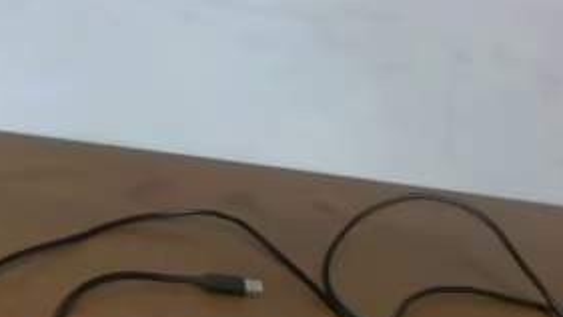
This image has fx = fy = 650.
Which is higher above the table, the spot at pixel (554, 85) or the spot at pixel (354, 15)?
The spot at pixel (354, 15) is higher.
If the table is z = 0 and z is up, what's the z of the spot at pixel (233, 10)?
Its height is 13.4 centimeters.
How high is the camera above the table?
It's 24.4 centimeters up.
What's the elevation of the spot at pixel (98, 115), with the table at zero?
Its height is 2.6 centimeters.
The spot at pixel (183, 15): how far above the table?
It's 12.4 centimeters up.
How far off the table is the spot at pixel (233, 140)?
It's 1.9 centimeters up.
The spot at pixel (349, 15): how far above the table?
Its height is 14.5 centimeters.
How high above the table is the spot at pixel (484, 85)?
Its height is 10.5 centimeters.
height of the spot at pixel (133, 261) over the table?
Its height is 0.0 centimeters.
